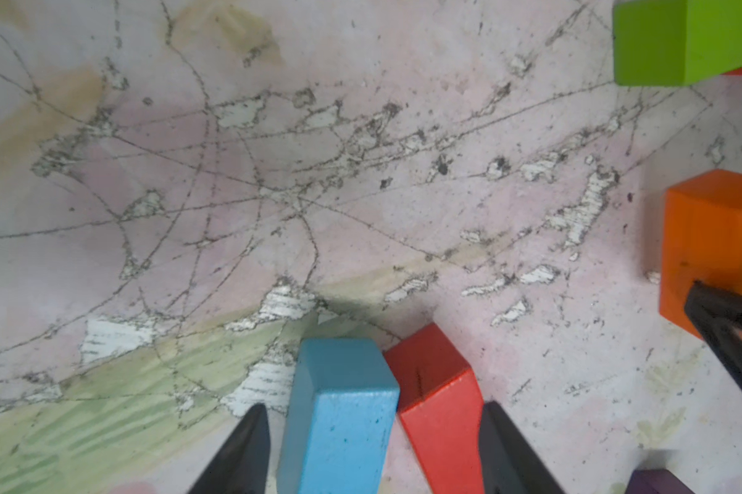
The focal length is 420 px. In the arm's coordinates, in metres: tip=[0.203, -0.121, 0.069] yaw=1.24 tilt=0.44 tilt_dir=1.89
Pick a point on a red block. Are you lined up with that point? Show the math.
Red block: at (430, 368)
Spot straight below the gripper: (318, 309)
Error right in the image ≈ 0.035 m
Error up in the image ≈ -0.018 m
Image right, in the arm's axes = (cos(yaw), sin(yaw)) = (cos(1.24), sin(1.24)) = (0.325, 0.946)
Image up, in the arm's axes = (-sin(yaw), cos(yaw)) = (-0.946, 0.325)
Move = error right * image right + error up * image up = 0.035 * (0.325, 0.946) + (-0.018) * (-0.946, 0.325) = (0.028, 0.027) m
New position = tip + move = (0.203, -0.121) + (0.028, 0.027) = (0.231, -0.094) m
Length of the move = sqrt(0.028^2 + 0.027^2) = 0.039 m
Lined up (within 0.02 m)? 0.039 >= 0.02, so no
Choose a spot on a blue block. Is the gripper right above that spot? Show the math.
Blue block: at (344, 399)
Spot straight below the gripper: (318, 309)
Error right in the image ≈ 0.001 m
Error up in the image ≈ -0.015 m
Image right, in the arm's axes = (cos(yaw), sin(yaw)) = (cos(1.24), sin(1.24)) = (0.325, 0.946)
Image up, in the arm's axes = (-sin(yaw), cos(yaw)) = (-0.946, 0.325)
Move = error right * image right + error up * image up = 0.001 * (0.325, 0.946) + (-0.015) * (-0.946, 0.325) = (0.015, -0.004) m
New position = tip + move = (0.203, -0.121) + (0.015, -0.004) = (0.218, -0.125) m
Length of the move = sqrt(0.015^2 + (-0.004)^2) = 0.016 m
Lined up (within 0.02 m)? 0.016 < 0.02, so yes
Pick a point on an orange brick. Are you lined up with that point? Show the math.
Orange brick: at (726, 211)
Spot straight below the gripper: (318, 309)
Error right in the image ≈ 0.142 m
Error up in the image ≈ 0.031 m
Image right, in the arm's axes = (cos(yaw), sin(yaw)) = (cos(1.24), sin(1.24)) = (0.325, 0.946)
Image up, in the arm's axes = (-sin(yaw), cos(yaw)) = (-0.946, 0.325)
Move = error right * image right + error up * image up = 0.142 * (0.325, 0.946) + 0.031 * (-0.946, 0.325) = (0.017, 0.144) m
New position = tip + move = (0.203, -0.121) + (0.017, 0.144) = (0.220, 0.023) m
Length of the move = sqrt(0.017^2 + 0.144^2) = 0.145 m
Lined up (within 0.02 m)? 0.145 >= 0.02, so no
